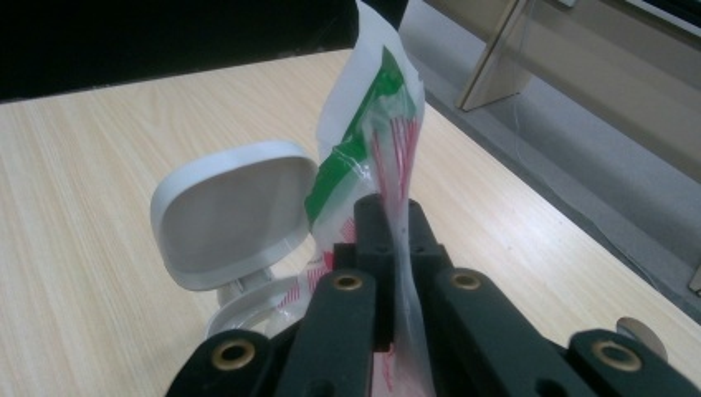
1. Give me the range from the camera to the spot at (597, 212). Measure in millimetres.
1503 millimetres
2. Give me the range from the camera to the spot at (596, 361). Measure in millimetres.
53 millimetres
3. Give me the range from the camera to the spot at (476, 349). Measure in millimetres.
54 millimetres
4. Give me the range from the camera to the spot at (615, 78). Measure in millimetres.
1271 millimetres
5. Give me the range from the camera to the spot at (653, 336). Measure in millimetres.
353 millimetres
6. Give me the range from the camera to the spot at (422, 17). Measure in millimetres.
2266 millimetres
